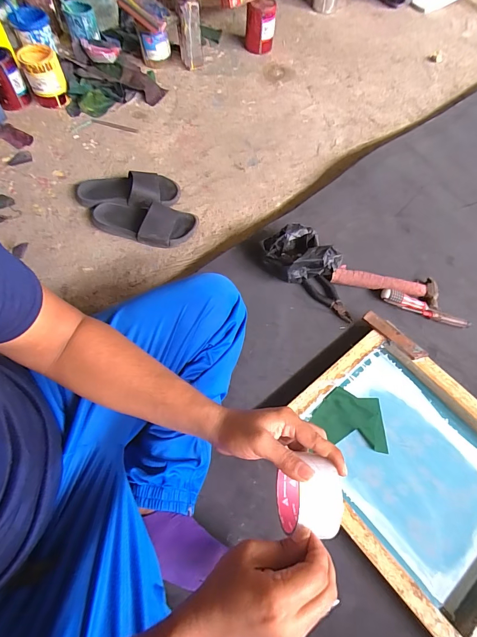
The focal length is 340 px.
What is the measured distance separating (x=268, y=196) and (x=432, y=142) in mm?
533

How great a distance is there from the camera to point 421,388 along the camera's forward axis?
725 mm

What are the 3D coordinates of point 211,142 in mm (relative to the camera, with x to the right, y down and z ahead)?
(-85, -544, 1050)

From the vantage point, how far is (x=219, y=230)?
921mm

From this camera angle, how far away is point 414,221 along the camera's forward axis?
902 mm

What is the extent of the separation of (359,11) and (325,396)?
4.983 ft

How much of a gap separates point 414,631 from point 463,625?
7.6cm

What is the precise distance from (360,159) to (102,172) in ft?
2.424

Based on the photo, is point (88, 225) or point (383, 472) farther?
point (88, 225)

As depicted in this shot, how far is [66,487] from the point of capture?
45.4 centimetres

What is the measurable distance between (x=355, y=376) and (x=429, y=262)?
14.58 inches

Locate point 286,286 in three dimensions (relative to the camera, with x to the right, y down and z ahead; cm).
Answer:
(11.6, -7.9, 82.5)

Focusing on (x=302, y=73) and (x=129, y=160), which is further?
(x=302, y=73)

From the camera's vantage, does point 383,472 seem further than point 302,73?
No

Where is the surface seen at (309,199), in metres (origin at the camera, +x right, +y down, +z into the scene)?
(0.196, -0.331, 0.942)

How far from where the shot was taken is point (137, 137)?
1023 mm

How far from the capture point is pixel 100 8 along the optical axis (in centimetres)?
110.4

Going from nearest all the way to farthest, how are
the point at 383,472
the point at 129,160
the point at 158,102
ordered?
the point at 383,472 < the point at 129,160 < the point at 158,102

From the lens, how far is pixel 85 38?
42.13 inches

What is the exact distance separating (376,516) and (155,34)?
140.2 cm

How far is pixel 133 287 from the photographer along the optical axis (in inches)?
32.55

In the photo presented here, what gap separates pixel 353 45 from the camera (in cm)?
126.4

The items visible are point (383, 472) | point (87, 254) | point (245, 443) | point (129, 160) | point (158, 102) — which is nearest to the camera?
point (245, 443)
